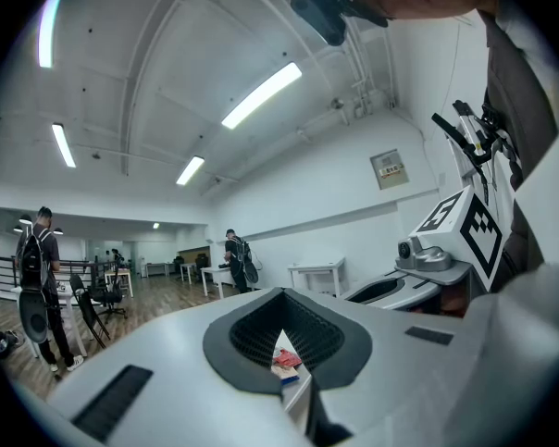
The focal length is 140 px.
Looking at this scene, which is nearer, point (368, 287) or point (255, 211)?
point (368, 287)

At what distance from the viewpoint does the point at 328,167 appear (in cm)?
228.3

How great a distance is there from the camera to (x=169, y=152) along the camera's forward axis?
2479 millimetres

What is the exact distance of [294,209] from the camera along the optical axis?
2670 millimetres

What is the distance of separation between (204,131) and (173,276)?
5.819 meters

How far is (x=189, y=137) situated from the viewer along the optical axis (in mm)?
2276

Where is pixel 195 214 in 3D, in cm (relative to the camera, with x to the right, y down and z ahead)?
(-268.9, -29.0, 412.0)

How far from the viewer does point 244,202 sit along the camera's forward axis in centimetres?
352.0

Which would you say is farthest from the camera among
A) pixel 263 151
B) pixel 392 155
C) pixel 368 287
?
pixel 263 151

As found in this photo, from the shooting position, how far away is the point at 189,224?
4031 mm

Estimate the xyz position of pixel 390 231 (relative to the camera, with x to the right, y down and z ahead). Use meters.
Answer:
(1.644, 0.131, 1.763)

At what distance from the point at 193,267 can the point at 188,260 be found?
83.3 cm

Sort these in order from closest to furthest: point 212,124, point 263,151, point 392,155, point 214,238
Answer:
point 392,155 → point 212,124 → point 263,151 → point 214,238

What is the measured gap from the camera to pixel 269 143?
2588 millimetres

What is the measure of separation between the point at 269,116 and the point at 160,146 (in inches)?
94.71

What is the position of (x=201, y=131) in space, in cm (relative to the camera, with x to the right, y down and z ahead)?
(-152.1, -176.8, 221.9)

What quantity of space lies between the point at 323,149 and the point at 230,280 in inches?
160.72

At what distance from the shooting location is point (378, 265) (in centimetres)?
183.2

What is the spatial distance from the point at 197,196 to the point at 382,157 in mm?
4976

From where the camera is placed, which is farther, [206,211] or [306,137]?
[206,211]

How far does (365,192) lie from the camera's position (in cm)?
192.7

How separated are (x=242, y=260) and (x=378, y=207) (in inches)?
99.91

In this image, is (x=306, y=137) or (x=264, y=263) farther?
(x=264, y=263)
